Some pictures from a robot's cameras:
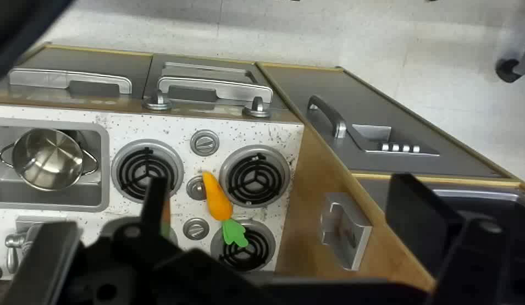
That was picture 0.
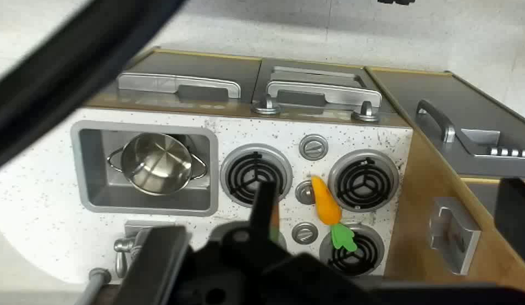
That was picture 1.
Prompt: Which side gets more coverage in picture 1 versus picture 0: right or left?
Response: left

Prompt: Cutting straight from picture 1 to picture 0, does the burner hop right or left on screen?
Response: left

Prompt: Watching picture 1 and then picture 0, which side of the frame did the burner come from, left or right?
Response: right

